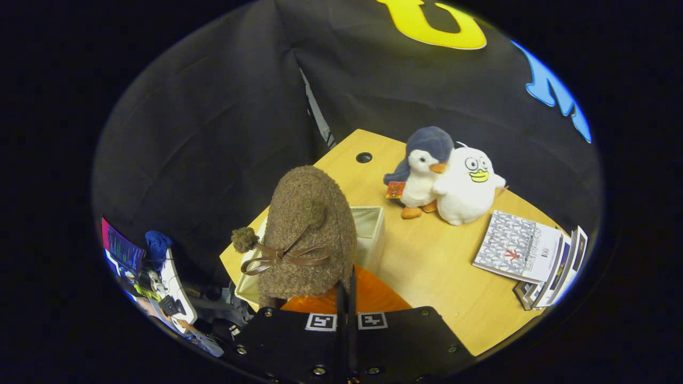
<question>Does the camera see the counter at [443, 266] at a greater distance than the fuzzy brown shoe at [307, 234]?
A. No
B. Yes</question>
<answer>B</answer>
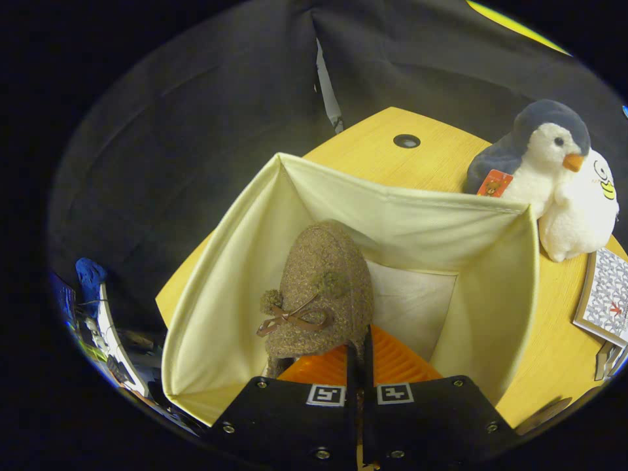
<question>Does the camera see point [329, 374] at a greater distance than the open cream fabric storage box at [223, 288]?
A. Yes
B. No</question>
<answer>B</answer>
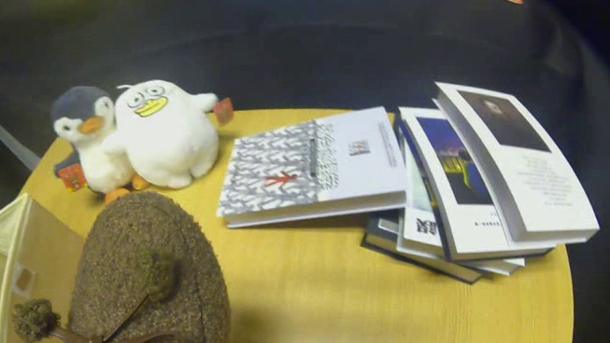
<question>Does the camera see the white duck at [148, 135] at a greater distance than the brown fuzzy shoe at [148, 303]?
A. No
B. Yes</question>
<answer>B</answer>
